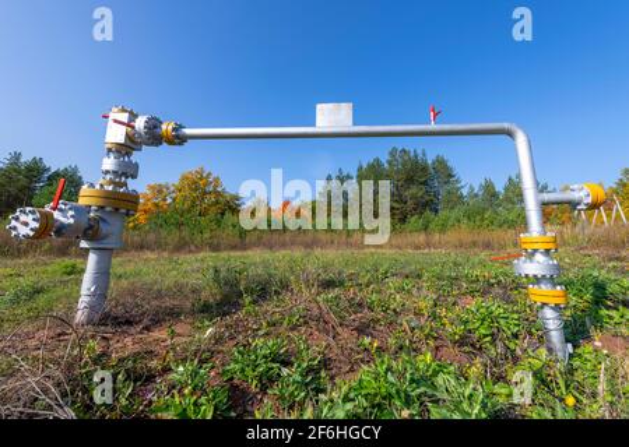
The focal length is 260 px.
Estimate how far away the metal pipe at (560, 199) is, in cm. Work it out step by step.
Edges: (538, 197), (582, 198)
Real size ~ 30.0 cm
Size in pixels = sqrt((582 - 538)**2 + (198 - 197)**2) = 44 px
Distance = focal length * real size / size in pixels = 260 * 30.0 / 44 = 177.3 cm
